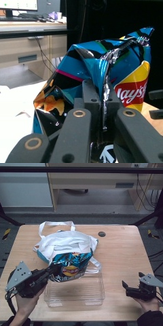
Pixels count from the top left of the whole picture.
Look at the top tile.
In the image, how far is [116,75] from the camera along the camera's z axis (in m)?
0.135

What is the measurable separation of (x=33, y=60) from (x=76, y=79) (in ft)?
5.321

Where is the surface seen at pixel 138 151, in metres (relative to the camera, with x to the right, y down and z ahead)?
(0.021, 0.025, 0.053)

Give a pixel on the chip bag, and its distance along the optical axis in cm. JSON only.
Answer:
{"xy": [98, 77], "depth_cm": 9.7}

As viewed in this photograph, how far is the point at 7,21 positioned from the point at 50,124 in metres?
1.591

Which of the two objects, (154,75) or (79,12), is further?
(79,12)

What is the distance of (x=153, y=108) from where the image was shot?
0.552m

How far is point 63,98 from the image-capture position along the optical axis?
0.147 m

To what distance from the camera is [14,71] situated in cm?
209.6

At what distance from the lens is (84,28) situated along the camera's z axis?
1527 mm

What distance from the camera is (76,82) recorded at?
0.136 m

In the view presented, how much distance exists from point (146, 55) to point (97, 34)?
1528 mm

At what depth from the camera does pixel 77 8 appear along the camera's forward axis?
4.759 feet

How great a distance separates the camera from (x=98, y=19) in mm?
1516

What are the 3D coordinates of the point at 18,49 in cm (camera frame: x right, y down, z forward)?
(-64.0, -32.2, 149.0)

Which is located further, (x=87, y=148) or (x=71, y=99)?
(x=71, y=99)

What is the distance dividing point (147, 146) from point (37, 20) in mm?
1784

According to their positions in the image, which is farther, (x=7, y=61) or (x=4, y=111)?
(x=7, y=61)
